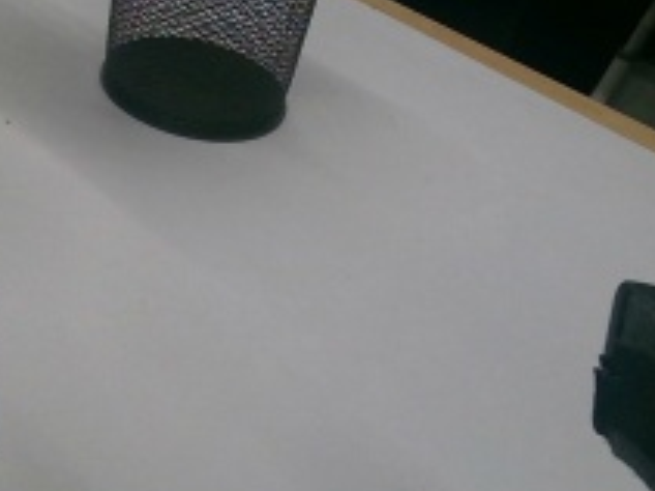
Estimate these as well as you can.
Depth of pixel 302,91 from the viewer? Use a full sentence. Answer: Measured from the camera, pixel 302,91 is 13.1 inches away.
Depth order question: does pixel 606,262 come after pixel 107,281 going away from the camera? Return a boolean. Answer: true
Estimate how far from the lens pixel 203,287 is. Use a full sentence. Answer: In this image, the depth of pixel 203,287 is roughly 8.1 inches.
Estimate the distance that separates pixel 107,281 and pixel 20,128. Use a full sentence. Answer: From pixel 107,281 to pixel 20,128 it is 3.4 inches.
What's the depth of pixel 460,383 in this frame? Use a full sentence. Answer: The picture puts pixel 460,383 at a depth of 8.2 inches.
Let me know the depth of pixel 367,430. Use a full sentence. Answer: Pixel 367,430 lies at roughly 7.2 inches from the camera.
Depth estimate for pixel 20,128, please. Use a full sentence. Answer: In camera coordinates, pixel 20,128 has a depth of 9.4 inches.
